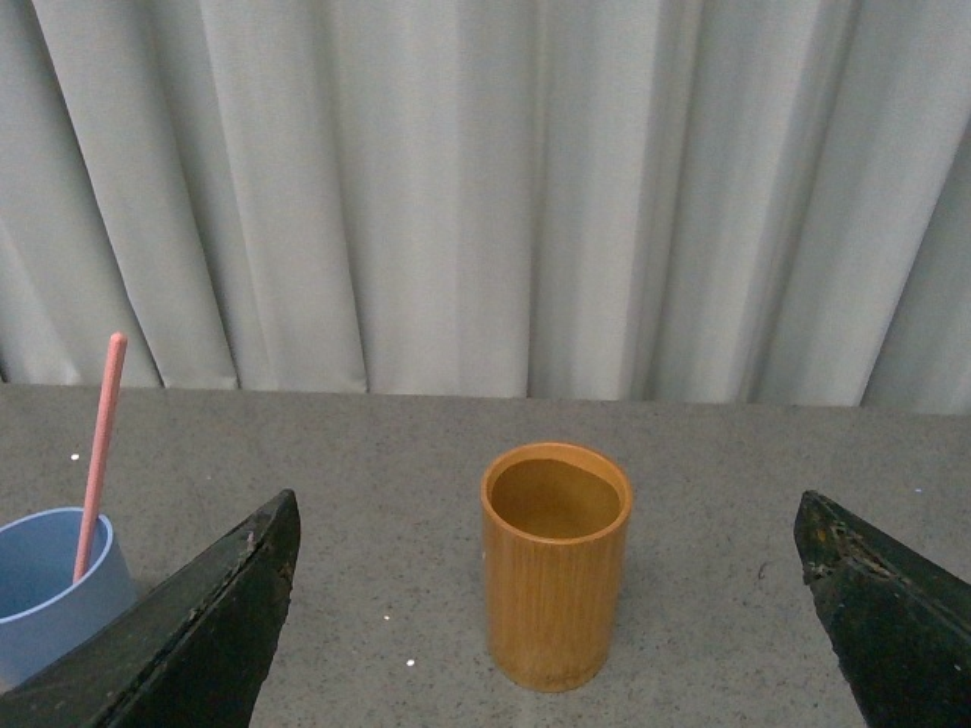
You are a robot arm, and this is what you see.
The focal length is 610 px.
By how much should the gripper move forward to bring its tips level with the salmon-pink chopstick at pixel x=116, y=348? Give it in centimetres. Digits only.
21.2

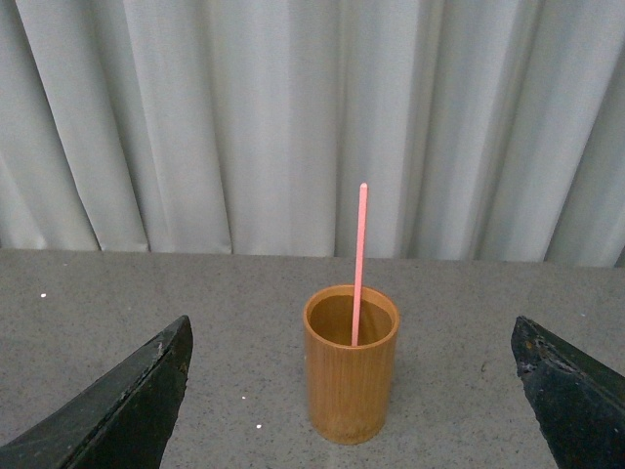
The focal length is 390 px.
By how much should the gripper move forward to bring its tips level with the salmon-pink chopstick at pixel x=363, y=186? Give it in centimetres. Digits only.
26.0

